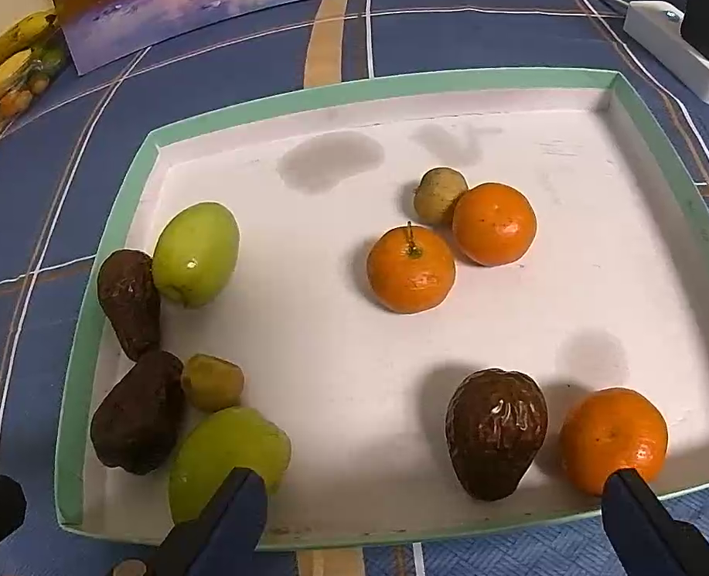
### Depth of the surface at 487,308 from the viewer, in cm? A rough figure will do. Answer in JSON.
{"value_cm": 19}

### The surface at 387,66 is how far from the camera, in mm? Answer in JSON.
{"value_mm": 296}

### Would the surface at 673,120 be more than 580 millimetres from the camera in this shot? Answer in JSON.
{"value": false}

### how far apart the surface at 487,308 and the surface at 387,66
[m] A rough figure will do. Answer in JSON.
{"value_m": 0.19}

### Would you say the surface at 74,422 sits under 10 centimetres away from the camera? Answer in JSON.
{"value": false}

